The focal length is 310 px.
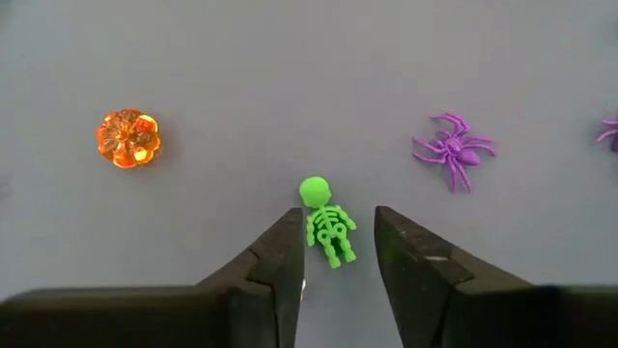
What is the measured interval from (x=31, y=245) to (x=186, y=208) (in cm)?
6.4

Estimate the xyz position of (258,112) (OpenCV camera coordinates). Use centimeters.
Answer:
(-2.1, -2.6, 13.1)

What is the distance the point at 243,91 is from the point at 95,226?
0.268ft

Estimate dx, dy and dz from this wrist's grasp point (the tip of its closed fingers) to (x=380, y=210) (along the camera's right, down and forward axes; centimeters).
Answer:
(1.3, -0.7, -0.7)

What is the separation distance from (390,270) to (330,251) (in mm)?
31

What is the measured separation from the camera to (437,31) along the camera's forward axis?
13.4cm

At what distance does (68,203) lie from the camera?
4.99 inches

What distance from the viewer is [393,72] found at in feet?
0.434

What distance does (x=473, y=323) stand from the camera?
0.052 metres

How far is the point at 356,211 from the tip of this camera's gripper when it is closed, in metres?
0.020

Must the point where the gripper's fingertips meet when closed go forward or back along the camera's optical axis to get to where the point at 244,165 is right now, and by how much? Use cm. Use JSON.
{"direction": "forward", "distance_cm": 1.9}

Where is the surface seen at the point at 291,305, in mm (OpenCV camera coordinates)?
(-4, 33, 79)

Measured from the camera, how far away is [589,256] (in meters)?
0.124

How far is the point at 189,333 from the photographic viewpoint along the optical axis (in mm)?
36

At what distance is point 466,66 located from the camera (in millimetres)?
133

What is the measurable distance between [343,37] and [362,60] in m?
0.013

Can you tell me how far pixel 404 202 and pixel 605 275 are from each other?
0.085 meters

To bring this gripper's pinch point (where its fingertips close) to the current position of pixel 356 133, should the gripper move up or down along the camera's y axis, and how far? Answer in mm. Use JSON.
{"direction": "up", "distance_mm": 35}

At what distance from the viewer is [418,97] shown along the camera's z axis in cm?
13.1

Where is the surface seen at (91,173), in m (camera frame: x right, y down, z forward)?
(-0.089, -0.001, 0.128)

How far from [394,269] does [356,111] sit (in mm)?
69

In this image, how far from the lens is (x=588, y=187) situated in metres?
0.127
